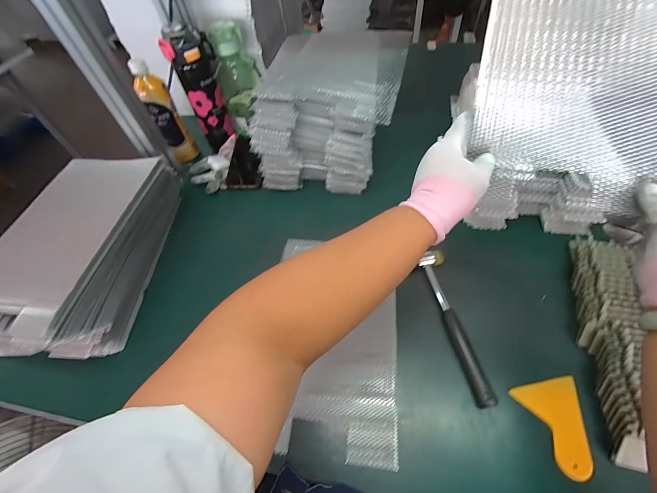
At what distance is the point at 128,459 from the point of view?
13.6 cm

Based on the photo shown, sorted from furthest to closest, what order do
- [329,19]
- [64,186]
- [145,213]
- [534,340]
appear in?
1. [329,19]
2. [64,186]
3. [145,213]
4. [534,340]

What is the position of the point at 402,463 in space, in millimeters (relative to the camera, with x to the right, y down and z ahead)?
(91, 266, 364)

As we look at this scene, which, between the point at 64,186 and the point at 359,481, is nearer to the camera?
the point at 359,481

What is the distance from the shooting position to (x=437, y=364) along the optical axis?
423mm

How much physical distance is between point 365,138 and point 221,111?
357 millimetres

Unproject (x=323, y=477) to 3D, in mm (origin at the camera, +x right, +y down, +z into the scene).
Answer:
(-7, 280, 360)

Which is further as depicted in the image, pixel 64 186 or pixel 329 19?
pixel 329 19

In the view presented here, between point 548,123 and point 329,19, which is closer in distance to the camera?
point 548,123

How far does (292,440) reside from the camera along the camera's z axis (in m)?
0.38

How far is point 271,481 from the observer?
0.24m

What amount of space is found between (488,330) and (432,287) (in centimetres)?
13.4

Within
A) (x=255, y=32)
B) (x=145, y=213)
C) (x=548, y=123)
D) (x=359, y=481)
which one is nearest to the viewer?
(x=359, y=481)

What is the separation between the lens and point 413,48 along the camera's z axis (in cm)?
96.4

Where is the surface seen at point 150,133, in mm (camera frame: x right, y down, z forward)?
(-349, -221, 583)

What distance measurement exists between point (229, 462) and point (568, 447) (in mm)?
415

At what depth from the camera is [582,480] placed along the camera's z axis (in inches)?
13.35

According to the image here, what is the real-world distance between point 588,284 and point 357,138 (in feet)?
1.37

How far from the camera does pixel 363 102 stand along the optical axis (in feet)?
1.59

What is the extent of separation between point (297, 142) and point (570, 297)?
1.702 ft

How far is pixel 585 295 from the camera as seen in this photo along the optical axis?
434 mm

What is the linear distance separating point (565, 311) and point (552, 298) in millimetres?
24

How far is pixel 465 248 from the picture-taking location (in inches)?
22.09
